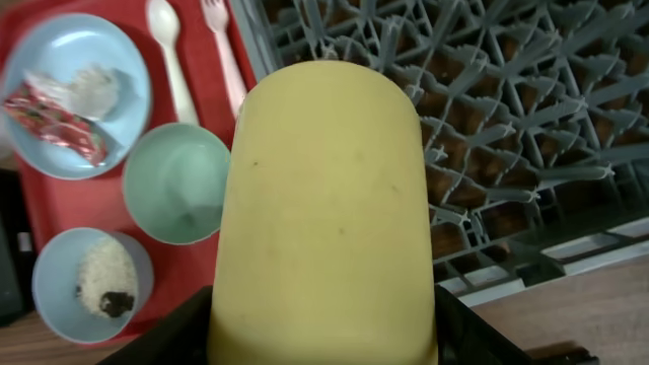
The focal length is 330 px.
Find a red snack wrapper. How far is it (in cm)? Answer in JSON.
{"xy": [55, 126], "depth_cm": 36.9}
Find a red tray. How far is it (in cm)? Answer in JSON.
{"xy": [68, 204], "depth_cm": 38.4}
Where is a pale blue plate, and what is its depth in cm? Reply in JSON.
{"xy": [75, 41], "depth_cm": 37.5}
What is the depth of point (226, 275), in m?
0.082
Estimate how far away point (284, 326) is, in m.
0.069
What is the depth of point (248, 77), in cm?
35.2
